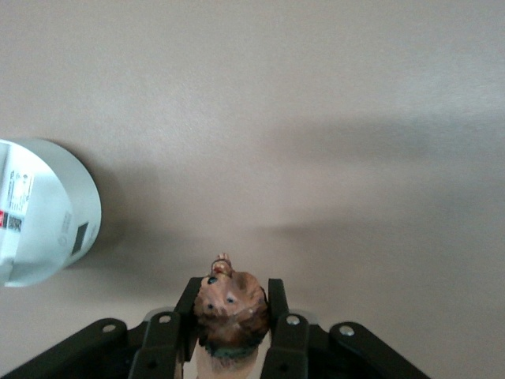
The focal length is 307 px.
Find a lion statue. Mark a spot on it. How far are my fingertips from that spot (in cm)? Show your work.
Where the fingertips would meet: at (235, 308), depth ≈ 16.4 cm
Lion statue: at (230, 310), depth ≈ 11.9 cm
Forward = object depth - fingertip depth = 11.9 - 16.4 = -4.5 cm
Right of the fingertips ≈ 0.1 cm
Down from the fingertips ≈ -1.6 cm
Total distance = √(forward² + right² + down²) = √((-4.5)² + 0.1² + (-1.6)²) = 4.8 cm
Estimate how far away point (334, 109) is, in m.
0.234
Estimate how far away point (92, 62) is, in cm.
23.9
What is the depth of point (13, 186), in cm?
23.9
